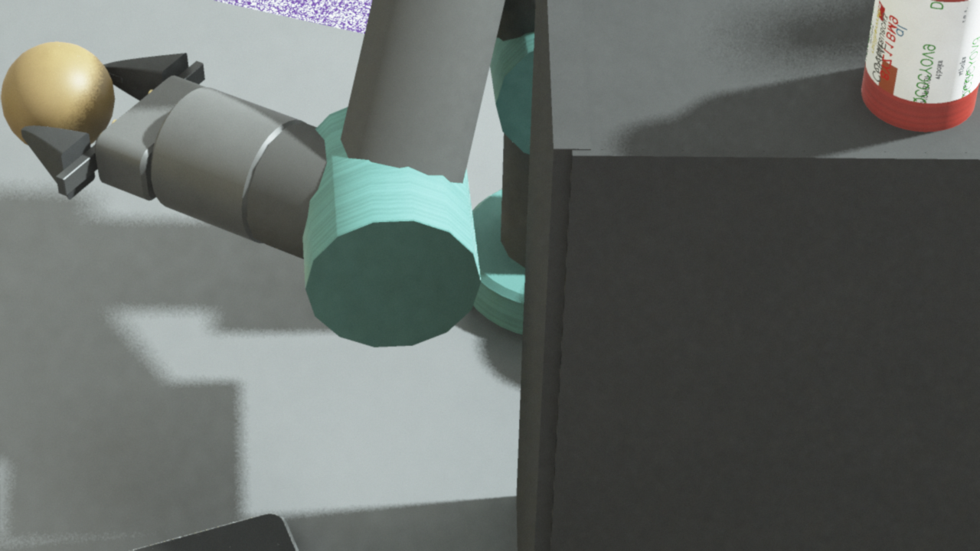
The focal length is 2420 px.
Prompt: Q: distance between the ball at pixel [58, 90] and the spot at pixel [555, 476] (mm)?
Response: around 458 millimetres

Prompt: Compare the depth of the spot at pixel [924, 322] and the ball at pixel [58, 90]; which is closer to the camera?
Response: the spot at pixel [924, 322]

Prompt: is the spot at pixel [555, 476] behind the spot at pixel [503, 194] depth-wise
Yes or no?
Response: no

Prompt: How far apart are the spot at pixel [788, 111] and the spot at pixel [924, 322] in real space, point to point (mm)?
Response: around 116 millimetres

